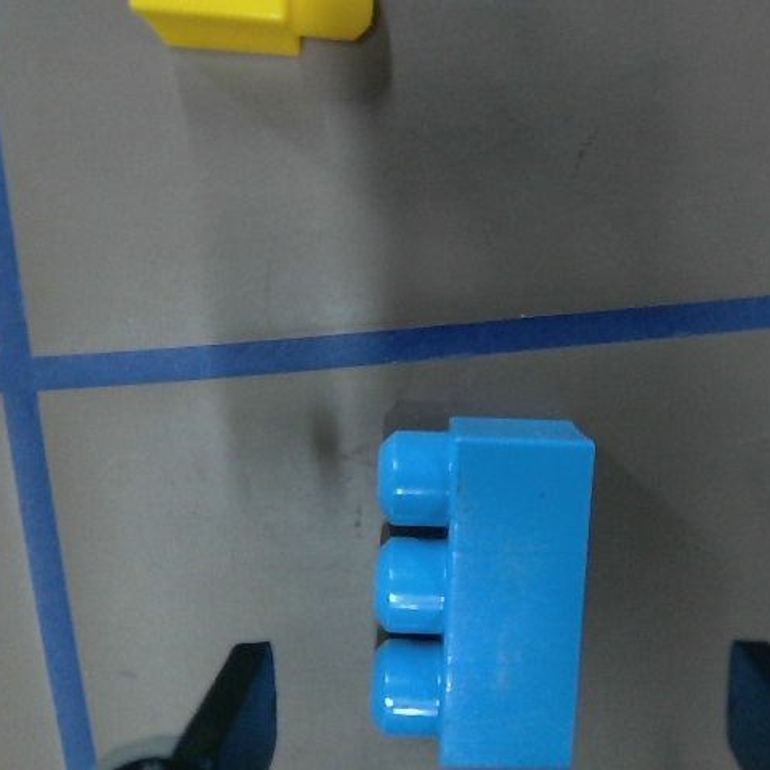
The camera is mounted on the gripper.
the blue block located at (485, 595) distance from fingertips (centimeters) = 4
